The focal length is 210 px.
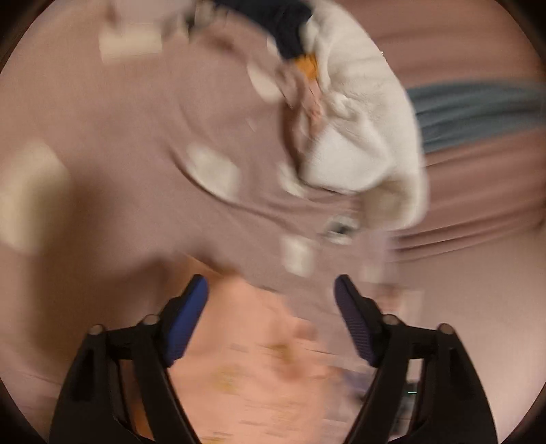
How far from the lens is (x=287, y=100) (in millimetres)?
286

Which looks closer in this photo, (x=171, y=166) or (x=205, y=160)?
(x=171, y=166)

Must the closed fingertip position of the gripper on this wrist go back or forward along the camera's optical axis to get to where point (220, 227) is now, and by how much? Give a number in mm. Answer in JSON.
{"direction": "forward", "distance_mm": 90}

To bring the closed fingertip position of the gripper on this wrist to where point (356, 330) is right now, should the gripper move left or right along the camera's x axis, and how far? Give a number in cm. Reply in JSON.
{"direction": "right", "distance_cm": 3.7}

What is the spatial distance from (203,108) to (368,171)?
0.960ft

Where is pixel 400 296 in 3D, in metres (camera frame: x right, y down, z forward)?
(0.464, 0.269, 0.630)

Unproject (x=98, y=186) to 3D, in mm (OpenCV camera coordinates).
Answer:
(-132, -28, 114)

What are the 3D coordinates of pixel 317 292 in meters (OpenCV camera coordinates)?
(0.084, 0.131, 0.378)

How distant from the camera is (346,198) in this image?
17.18 inches

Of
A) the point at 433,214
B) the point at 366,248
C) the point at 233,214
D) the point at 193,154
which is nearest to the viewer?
the point at 193,154

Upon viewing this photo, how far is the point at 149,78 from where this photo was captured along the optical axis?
137 mm

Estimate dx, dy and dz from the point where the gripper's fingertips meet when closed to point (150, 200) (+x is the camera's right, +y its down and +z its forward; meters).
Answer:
(-0.104, -0.054, 0.024)

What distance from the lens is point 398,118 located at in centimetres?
31.2

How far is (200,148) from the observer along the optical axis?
207mm

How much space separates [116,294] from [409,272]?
177.0 cm

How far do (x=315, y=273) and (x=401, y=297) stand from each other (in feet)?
1.610

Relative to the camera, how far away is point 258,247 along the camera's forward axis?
265mm

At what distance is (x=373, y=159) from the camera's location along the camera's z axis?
0.339m

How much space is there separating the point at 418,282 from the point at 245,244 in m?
1.578

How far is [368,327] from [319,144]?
31.3 centimetres

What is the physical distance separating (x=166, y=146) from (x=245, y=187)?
0.116 m

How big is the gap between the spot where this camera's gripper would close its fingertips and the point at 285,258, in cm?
18.2

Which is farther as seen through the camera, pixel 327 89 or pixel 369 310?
pixel 327 89

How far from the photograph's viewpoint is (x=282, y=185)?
33.9 centimetres

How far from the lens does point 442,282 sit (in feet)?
3.700

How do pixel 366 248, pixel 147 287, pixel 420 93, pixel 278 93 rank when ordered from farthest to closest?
pixel 420 93
pixel 366 248
pixel 278 93
pixel 147 287

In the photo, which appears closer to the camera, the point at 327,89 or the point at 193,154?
the point at 193,154
